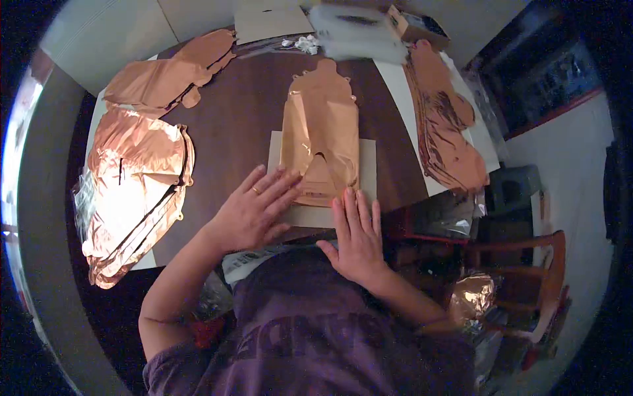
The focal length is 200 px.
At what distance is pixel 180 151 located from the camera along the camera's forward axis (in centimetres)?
31.9

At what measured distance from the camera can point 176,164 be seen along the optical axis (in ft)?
1.027

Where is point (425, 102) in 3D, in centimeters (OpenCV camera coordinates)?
(27.1, -21.2, 39.3)

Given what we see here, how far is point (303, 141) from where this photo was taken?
338 millimetres

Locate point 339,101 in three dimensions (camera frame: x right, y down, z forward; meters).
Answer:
(0.051, -0.169, 0.349)

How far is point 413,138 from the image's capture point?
37.7 cm

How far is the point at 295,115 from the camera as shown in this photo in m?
0.342

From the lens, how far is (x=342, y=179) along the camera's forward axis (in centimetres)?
34.1

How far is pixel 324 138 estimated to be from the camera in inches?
13.51

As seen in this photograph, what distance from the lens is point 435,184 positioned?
1.220 ft

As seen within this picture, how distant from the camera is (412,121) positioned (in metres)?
0.383

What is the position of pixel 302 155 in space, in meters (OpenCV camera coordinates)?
(-0.015, -0.061, 0.334)

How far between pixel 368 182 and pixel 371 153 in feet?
0.183
